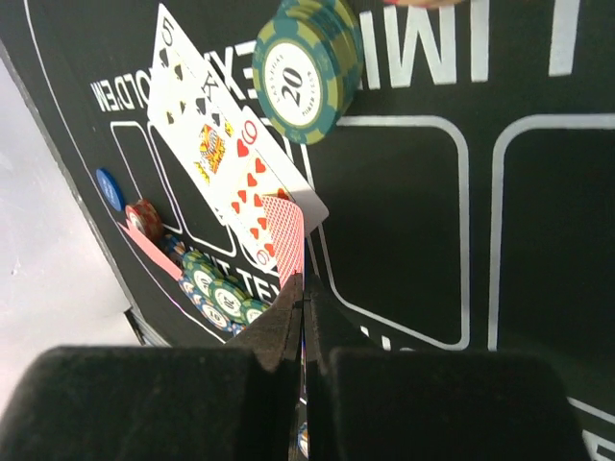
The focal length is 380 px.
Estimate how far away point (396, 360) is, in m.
0.033
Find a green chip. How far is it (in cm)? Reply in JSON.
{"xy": [225, 295], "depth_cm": 27.6}
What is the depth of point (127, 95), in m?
0.262
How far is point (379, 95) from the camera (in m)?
0.120
